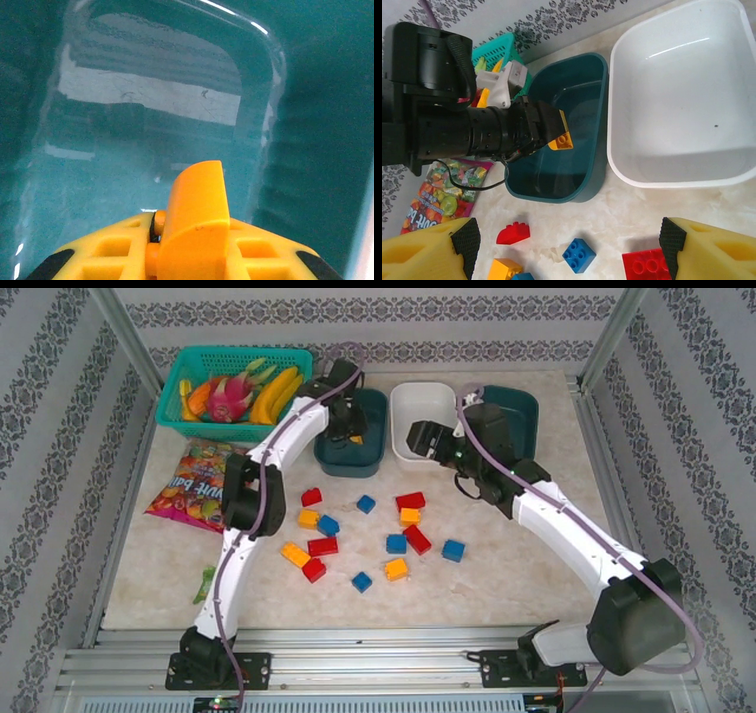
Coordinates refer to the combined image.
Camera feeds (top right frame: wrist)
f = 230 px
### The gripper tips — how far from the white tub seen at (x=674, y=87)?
30.9 cm

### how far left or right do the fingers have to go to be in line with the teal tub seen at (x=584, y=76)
Right 2.8 cm

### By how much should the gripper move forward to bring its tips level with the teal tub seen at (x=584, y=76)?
36.2 cm

